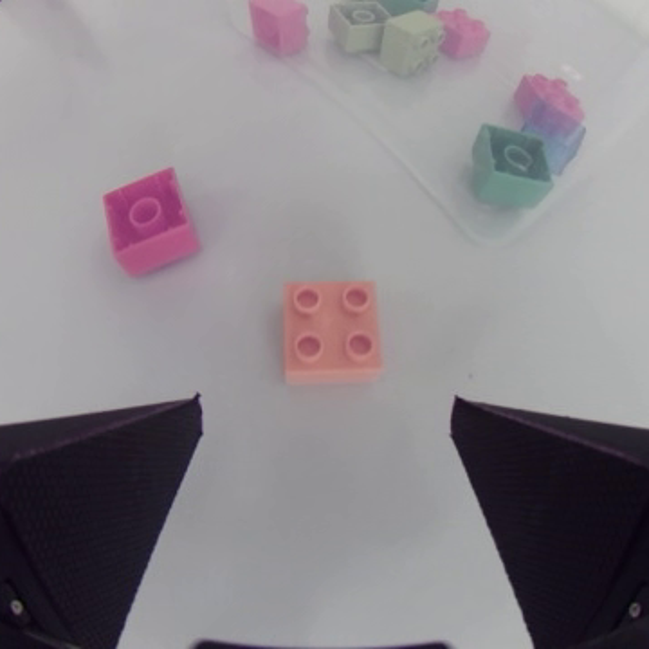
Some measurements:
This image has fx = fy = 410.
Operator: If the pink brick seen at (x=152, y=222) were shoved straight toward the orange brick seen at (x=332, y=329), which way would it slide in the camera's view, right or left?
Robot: right
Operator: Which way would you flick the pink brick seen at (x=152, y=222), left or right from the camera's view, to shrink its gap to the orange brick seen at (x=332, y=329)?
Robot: right
